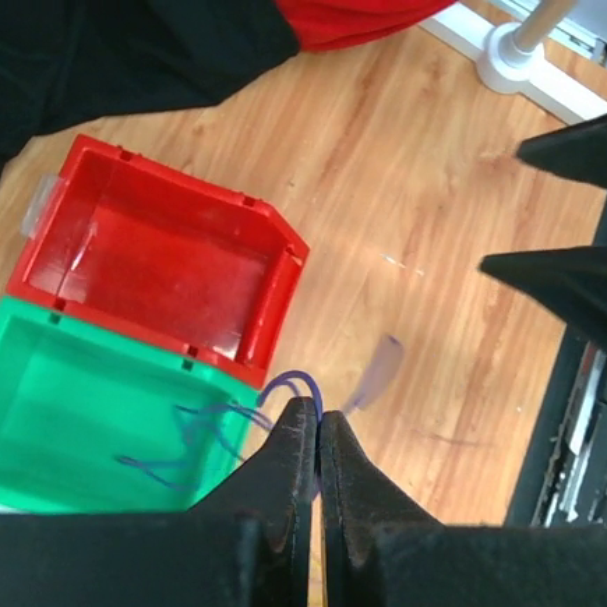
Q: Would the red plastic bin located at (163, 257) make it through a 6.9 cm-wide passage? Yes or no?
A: No.
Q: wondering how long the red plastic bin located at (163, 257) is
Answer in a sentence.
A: It's about 18.0 cm long.
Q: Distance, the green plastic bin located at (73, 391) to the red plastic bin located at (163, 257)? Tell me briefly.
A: Just about 12.4 cm.
